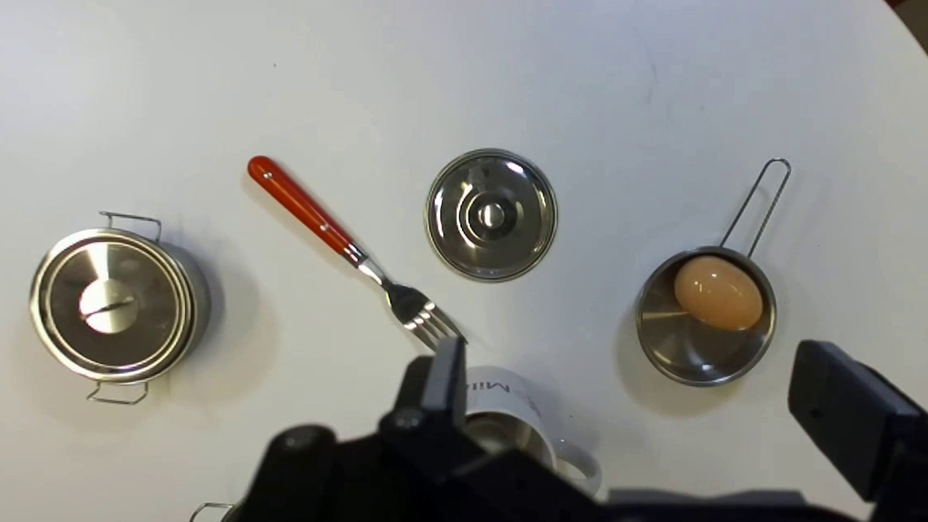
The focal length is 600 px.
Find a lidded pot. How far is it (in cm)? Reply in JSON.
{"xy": [110, 304], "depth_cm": 38.5}
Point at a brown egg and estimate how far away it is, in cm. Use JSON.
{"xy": [719, 294], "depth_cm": 39.9}
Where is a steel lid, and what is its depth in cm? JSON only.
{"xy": [490, 215], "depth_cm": 41.7}
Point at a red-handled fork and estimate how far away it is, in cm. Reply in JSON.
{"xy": [297, 204], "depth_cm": 40.7}
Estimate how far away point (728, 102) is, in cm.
41.9
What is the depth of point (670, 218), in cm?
42.6
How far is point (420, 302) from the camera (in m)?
0.422
